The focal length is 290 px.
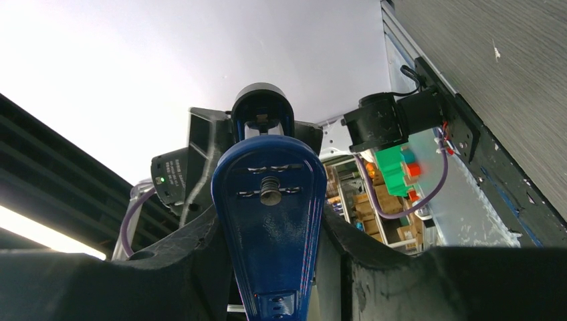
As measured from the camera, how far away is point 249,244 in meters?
0.112

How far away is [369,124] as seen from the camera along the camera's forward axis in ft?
1.465

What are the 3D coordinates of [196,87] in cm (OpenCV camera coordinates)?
(-21.8, -19.8, 75.2)

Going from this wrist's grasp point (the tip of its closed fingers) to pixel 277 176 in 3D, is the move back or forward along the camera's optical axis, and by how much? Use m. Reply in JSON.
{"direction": "back", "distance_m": 0.052}

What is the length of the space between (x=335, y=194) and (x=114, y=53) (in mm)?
3851

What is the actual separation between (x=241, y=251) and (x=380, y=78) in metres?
0.778

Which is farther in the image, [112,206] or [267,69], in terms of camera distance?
[112,206]

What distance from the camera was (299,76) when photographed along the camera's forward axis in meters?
0.757

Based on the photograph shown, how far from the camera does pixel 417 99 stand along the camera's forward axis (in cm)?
44.6

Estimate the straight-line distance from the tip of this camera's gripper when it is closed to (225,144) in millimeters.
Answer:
66

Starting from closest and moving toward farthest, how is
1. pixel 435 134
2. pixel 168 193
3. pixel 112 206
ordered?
pixel 168 193 → pixel 435 134 → pixel 112 206

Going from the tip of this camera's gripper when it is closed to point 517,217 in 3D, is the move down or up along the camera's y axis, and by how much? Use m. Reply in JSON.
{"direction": "down", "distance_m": 0.045}

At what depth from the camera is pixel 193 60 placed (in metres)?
0.694

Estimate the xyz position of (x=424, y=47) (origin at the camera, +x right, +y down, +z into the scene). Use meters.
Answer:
(0.239, -0.193, 0.476)

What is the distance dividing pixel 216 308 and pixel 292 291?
0.178ft

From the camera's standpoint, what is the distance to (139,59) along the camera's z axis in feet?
2.222

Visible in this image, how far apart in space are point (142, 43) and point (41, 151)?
5.689ft

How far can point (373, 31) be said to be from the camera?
68.1 centimetres

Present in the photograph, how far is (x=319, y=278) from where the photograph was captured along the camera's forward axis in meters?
0.104

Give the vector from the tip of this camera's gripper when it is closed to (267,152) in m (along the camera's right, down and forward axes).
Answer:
(-0.001, -0.022, -0.058)

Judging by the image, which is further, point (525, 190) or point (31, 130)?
point (31, 130)

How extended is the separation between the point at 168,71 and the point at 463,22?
0.619 m

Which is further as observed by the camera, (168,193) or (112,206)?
(112,206)

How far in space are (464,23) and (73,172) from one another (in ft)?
7.815

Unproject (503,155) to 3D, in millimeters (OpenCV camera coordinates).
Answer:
(261, -10, 334)

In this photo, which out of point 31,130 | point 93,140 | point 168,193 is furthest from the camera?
point 31,130

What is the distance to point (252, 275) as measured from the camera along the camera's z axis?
0.124m
